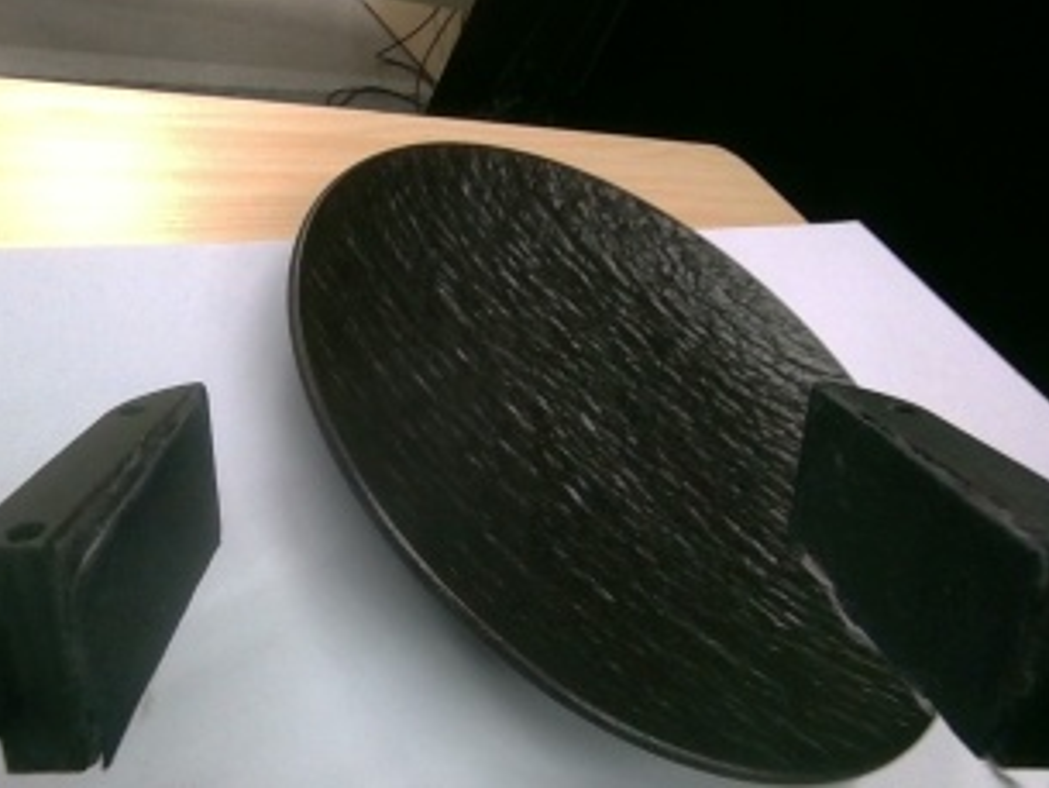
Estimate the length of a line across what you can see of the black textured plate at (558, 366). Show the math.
Real size ≈ 19.5 cm
Opposite edges: (326, 191), (919, 731)
Size in the image = sqrt((919 - 326)^2 + (731 - 191)^2) = 802 px
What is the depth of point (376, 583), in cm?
15.9
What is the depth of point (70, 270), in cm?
17.6
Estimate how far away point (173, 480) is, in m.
0.09
